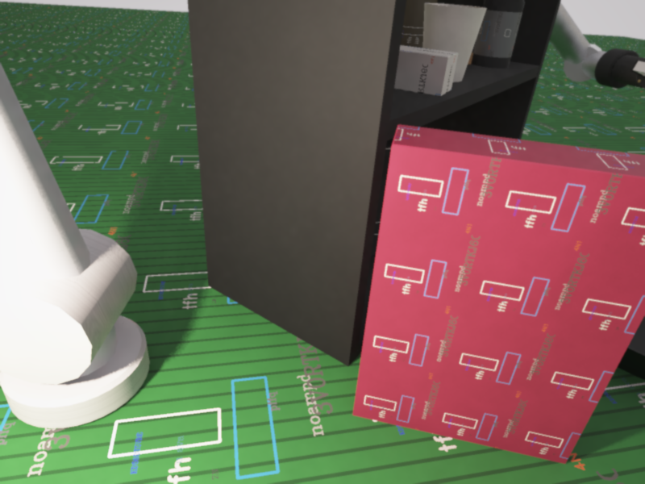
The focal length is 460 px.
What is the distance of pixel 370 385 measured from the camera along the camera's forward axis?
41.6 centimetres

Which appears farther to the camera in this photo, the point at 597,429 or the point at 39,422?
the point at 597,429

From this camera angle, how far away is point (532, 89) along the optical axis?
745 millimetres

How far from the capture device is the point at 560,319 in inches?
13.40

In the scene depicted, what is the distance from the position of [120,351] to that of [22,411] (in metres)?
0.09

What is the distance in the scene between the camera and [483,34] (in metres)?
0.66

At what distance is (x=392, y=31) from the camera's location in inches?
13.01

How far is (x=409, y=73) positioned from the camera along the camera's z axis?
0.48 m

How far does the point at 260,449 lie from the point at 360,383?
10.6cm

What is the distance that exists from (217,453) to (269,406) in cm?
6.7

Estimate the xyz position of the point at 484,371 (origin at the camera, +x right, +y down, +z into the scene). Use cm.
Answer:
(13.5, 10.8, 37.9)

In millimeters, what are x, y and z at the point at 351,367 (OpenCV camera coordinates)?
(31, 136, 495)

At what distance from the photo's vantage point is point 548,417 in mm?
388

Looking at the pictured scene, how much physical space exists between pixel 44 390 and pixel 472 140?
41.1 centimetres

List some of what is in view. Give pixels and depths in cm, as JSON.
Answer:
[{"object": "cup", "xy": [452, 31], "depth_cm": 51.5}, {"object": "box", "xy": [501, 288], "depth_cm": 33.9}]

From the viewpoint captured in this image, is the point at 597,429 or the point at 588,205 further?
the point at 597,429

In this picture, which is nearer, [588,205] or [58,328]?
[588,205]

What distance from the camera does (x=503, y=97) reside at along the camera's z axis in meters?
0.78
